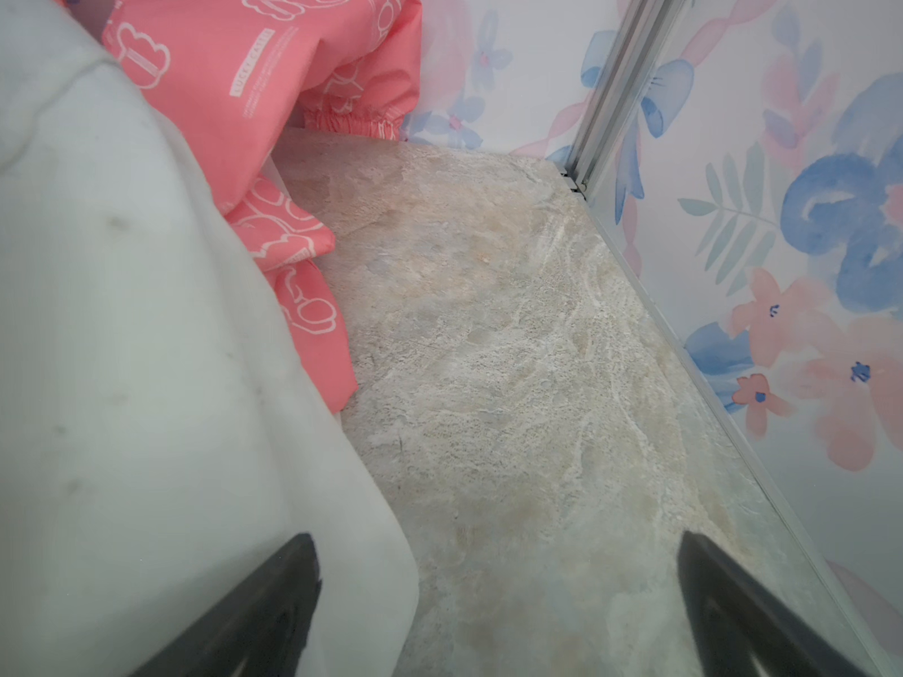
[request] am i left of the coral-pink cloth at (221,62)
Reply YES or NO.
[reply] NO
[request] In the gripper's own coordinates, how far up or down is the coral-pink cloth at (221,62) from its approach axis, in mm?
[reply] Up: 117 millimetres
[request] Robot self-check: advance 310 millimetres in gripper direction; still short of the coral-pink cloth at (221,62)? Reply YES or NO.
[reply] NO
